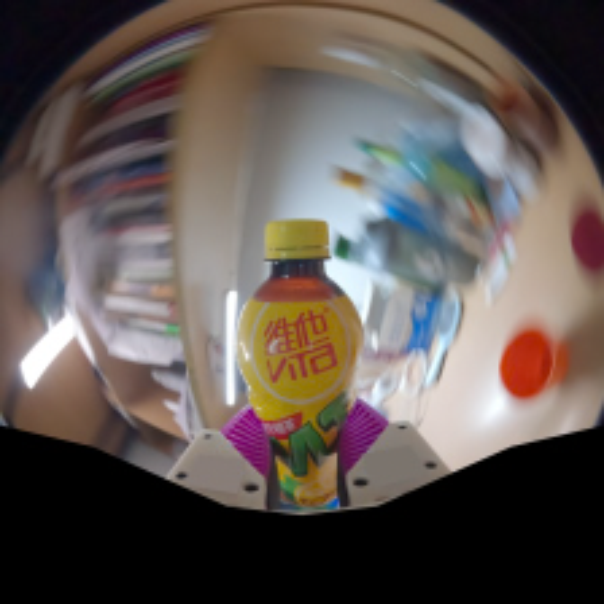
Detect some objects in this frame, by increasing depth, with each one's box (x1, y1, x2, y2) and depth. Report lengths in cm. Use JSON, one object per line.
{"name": "book", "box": [92, 189, 167, 229], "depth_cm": 28.0}
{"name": "book", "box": [92, 208, 167, 232], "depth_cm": 29.8}
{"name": "book", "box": [111, 224, 173, 245], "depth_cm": 31.0}
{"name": "book", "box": [116, 259, 173, 275], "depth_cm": 34.1}
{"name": "book", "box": [105, 280, 175, 299], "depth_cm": 35.4}
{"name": "book", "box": [102, 294, 178, 318], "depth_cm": 35.5}
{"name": "book", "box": [119, 318, 181, 337], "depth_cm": 41.8}
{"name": "blue white package", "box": [404, 291, 442, 353], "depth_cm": 42.9}

